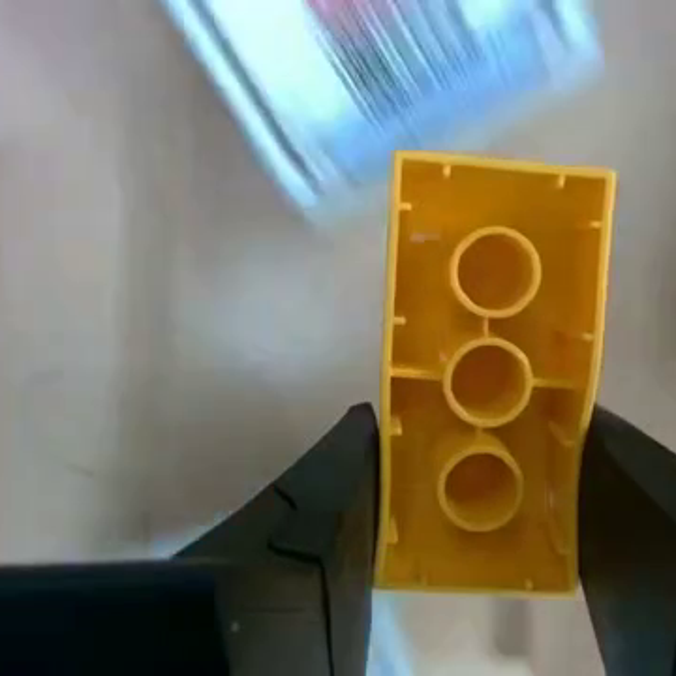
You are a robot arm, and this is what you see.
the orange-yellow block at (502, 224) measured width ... 30 mm
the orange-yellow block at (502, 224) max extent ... 61 mm
